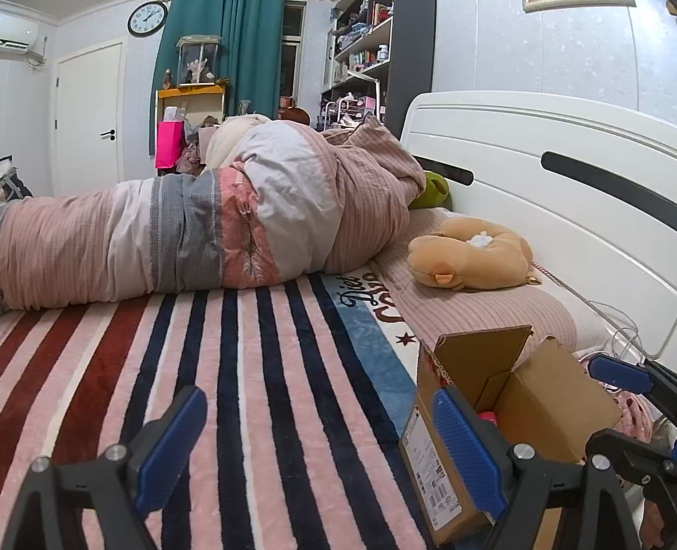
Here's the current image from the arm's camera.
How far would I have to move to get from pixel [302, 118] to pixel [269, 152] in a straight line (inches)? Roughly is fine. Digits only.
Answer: 81
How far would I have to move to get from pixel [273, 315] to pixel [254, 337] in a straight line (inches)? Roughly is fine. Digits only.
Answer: 3
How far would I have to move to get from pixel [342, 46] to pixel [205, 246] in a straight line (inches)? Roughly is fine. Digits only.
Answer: 91
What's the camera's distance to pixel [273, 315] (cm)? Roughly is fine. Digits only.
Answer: 59
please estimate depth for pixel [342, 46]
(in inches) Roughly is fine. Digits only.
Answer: 78
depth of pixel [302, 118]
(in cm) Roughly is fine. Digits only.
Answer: 236
